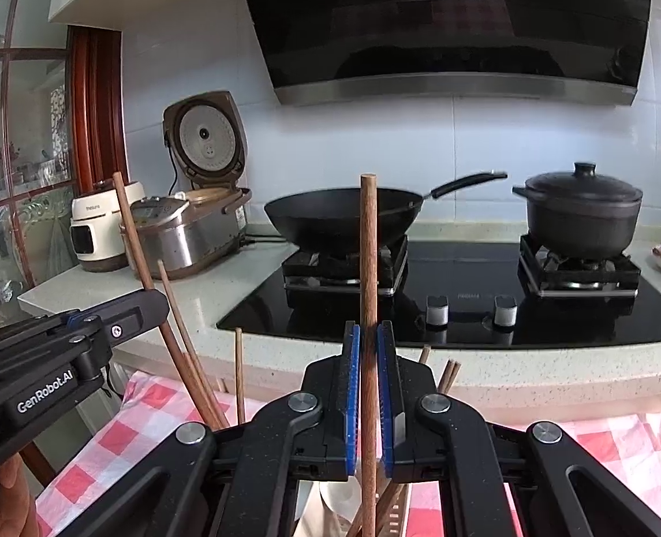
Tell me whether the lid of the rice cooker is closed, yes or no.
No, it's open

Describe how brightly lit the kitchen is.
Brightly and evenly lit

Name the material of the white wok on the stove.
The wok is black, apparently metal

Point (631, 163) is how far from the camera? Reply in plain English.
The depth is 26.5in.

